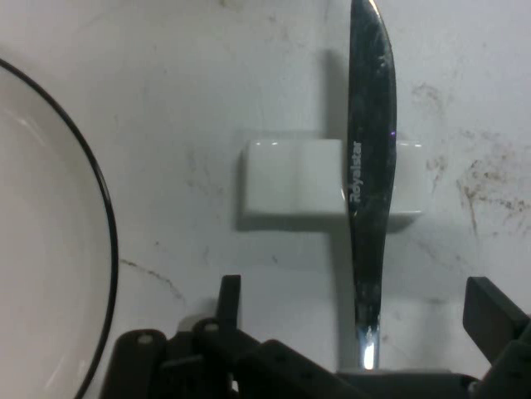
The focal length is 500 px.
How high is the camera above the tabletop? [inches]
The camera is at 8.2 inches.
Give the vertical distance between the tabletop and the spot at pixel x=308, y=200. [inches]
It's 0.6 inches up.
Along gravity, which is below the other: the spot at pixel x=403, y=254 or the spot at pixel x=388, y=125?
It's the spot at pixel x=403, y=254.
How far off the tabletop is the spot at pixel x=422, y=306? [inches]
Its height is 0.0 inches.
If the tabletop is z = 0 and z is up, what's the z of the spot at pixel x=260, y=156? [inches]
It's 0.6 inches up.
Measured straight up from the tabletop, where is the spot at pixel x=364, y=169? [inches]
Its height is 0.8 inches.
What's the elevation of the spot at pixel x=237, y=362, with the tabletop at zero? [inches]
It's 3.6 inches up.
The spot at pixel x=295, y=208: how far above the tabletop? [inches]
It's 0.6 inches up.
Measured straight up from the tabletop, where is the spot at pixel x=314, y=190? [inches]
Its height is 0.6 inches.
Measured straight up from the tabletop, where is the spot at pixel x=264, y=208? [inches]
It's 0.6 inches up.
